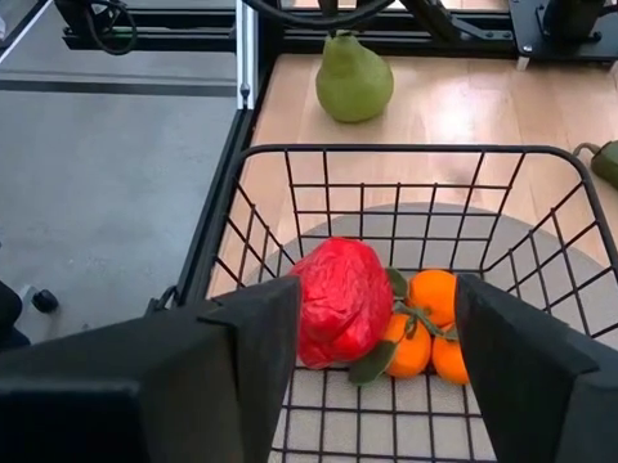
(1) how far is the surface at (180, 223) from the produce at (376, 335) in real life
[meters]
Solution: It's about 1.213 meters.
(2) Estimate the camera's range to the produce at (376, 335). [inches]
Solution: Depth: 11.0 inches.
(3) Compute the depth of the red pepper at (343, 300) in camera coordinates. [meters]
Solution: The camera is 0.267 meters from the red pepper at (343, 300).
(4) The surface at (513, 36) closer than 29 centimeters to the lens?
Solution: No.
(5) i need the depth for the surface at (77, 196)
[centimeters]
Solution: 150.8 centimeters, roughly.
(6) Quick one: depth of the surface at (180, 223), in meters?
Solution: I'd estimate 1.396 meters.
